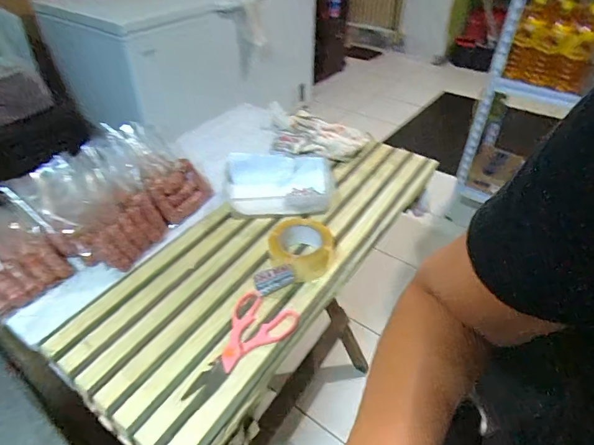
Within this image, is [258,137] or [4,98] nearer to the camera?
[258,137]

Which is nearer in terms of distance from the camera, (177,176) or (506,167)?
(177,176)

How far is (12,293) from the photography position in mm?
655

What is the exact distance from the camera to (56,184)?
76.6cm

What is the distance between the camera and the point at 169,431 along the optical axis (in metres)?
0.52

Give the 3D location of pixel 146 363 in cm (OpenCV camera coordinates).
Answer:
(-22.7, 21.4, 61.0)

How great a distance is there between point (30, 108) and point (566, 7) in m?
2.02

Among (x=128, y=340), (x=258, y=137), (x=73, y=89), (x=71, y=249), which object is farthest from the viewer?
(x=73, y=89)

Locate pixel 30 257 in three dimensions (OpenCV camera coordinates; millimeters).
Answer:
(-461, 61, 699)

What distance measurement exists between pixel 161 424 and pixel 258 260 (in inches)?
12.21

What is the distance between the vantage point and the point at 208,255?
75.6cm

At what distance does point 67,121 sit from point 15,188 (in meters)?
1.15

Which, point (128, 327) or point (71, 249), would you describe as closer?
point (128, 327)

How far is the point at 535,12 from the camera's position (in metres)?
1.33

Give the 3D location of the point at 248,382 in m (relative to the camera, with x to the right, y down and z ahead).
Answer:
(-0.068, 0.226, 0.571)

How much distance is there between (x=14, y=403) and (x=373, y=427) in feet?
1.96

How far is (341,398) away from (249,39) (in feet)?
6.00

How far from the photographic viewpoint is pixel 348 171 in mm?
940

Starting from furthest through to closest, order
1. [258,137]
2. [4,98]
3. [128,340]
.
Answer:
[4,98] → [258,137] → [128,340]

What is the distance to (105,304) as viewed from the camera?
2.167 ft

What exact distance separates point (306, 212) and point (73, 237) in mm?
429

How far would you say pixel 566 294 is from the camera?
290 mm

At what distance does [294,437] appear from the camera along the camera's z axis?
1.16 meters
